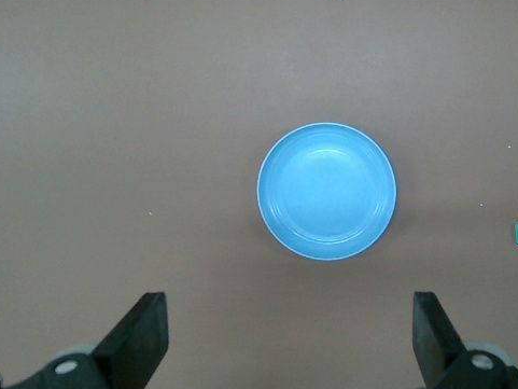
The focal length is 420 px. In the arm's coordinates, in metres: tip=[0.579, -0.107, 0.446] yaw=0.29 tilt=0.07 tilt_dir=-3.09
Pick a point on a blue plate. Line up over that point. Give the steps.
Blue plate: at (327, 182)
Going straight down, the gripper lands at: (332, 164)
Error right in the picture ≈ -0.008 m
Error up in the picture ≈ -0.026 m
Picture right, in the arm's axes = (cos(yaw), sin(yaw)) = (cos(0.29), sin(0.29)) = (0.958, 0.286)
Picture up, in the arm's axes = (-sin(yaw), cos(yaw)) = (-0.286, 0.958)
Move = error right × picture right + error up × picture up = -0.008 × (0.958, 0.286) + (-0.026) × (-0.286, 0.958) = (0.000, -0.027) m
Goal = tip + move = (0.579, -0.107) + (0.000, -0.027) = (0.579, -0.134) m
Length of the move = √(0.000² + (-0.027)²) = 0.027 m
Lined up before the move (within 0.02 m)? 0.027 ≥ 0.02, so no
